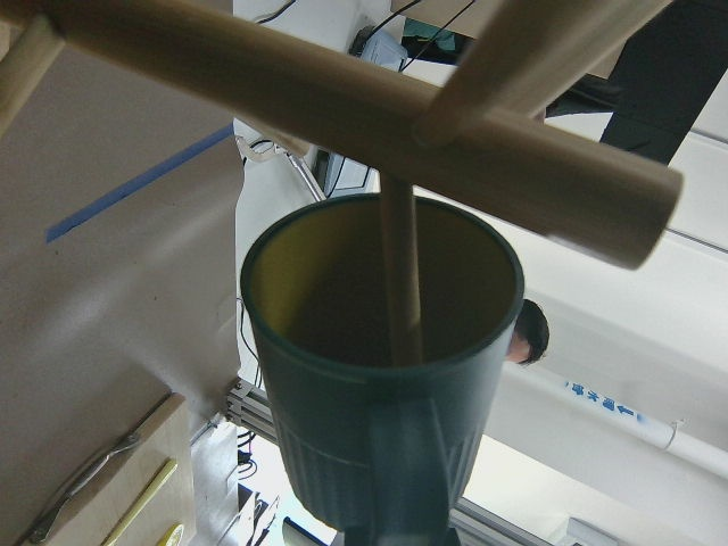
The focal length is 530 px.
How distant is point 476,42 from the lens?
4.47 inches

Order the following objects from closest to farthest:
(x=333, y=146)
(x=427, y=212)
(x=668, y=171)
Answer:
1. (x=668, y=171)
2. (x=333, y=146)
3. (x=427, y=212)

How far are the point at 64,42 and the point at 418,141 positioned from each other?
11.4 centimetres

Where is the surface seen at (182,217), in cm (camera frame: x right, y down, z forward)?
(-15.6, -5.0, 45.5)

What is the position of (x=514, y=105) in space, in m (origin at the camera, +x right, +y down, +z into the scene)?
(0.038, -0.043, 0.133)

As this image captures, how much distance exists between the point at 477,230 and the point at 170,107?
1.004 ft

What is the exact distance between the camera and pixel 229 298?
59.8 cm

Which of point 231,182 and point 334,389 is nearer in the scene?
point 334,389

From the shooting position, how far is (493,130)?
12.5 centimetres

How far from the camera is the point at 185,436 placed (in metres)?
0.60

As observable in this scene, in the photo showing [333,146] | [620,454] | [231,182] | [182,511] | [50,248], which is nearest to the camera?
[333,146]

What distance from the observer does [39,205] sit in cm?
31.7

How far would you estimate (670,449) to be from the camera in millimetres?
2519

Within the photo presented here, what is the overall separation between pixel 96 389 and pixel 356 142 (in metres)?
0.40

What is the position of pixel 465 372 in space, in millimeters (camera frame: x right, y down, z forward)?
(24, 23, 124)

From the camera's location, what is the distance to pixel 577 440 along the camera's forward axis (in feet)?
8.40

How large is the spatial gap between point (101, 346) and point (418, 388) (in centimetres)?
38.1

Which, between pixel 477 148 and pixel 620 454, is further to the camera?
pixel 620 454

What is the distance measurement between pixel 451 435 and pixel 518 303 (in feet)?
0.13

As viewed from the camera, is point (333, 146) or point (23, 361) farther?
point (23, 361)

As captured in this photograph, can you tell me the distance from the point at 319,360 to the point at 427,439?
30 mm

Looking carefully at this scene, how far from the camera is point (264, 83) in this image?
141 millimetres

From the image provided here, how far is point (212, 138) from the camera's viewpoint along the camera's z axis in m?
0.45
